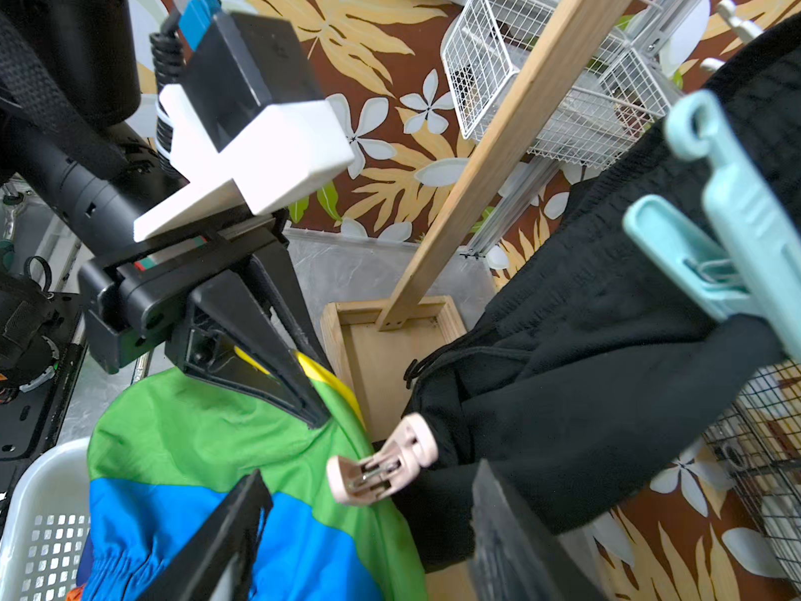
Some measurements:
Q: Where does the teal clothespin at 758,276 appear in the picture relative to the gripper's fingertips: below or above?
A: above
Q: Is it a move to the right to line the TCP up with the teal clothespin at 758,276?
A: yes
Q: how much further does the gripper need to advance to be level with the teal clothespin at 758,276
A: about 1.5cm
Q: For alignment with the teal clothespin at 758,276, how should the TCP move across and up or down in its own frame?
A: right 9.3cm, up 5.5cm
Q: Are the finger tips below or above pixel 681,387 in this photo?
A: below
